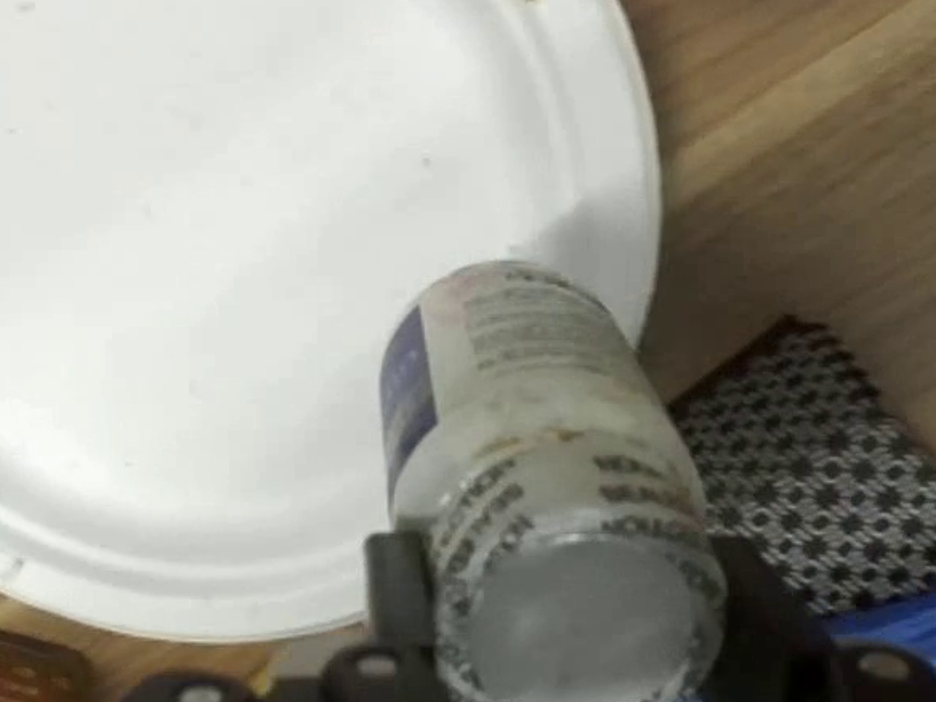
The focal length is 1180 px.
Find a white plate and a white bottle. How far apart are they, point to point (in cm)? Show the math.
White plate: pixel (119, 188), depth ≈ 27.9 cm
White bottle: pixel (545, 380), depth ≈ 16.5 cm
Difference across the image ≈ 9.7 cm
Depth difference = 27.9 - 16.5 = 11.4 cm
Total distance = √(difference across the image² + depth difference²) = √(9.7² + 11.4²) = 15.0 cm
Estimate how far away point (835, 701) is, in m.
0.120
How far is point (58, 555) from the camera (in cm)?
31.3
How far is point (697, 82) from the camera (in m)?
0.261
